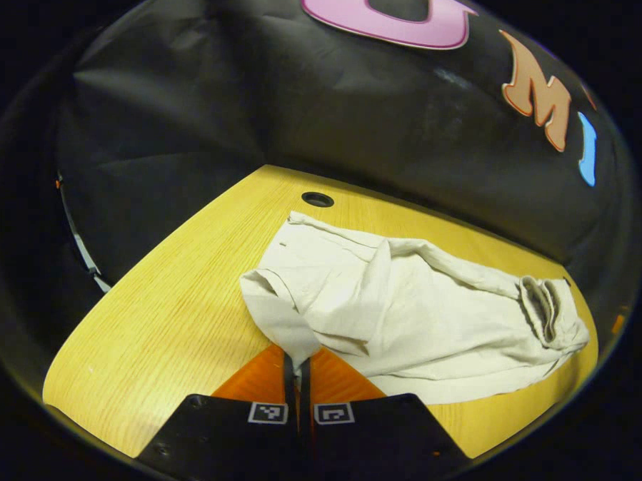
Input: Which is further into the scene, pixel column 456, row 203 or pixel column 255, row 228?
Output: pixel column 456, row 203
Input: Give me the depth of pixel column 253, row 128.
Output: ~36.4 cm
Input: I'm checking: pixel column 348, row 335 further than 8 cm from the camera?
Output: yes
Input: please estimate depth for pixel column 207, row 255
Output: ~19.7 cm
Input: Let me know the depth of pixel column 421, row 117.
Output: ~32.0 cm
